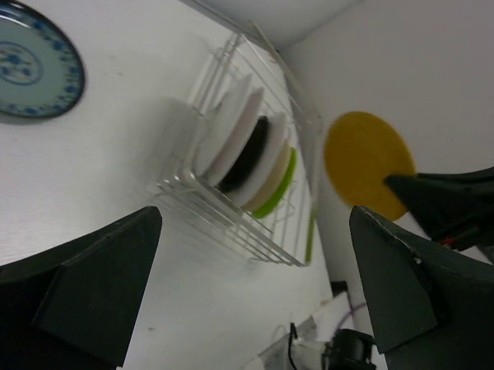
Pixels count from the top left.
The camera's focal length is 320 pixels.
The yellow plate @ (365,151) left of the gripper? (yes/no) no
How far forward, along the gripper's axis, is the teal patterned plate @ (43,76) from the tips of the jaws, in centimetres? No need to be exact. The teal patterned plate @ (43,76): 25 centimetres.
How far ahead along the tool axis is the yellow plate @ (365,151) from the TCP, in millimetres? It's 172 millimetres.
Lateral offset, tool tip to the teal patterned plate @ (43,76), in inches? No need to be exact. Estimate: 10 inches to the left.
